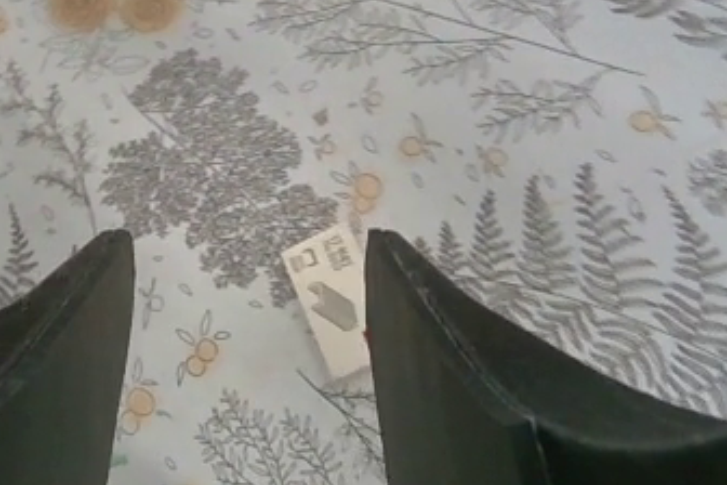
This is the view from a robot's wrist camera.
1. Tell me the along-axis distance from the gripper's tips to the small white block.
9.2 centimetres
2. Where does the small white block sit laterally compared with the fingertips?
2.7 centimetres to the right
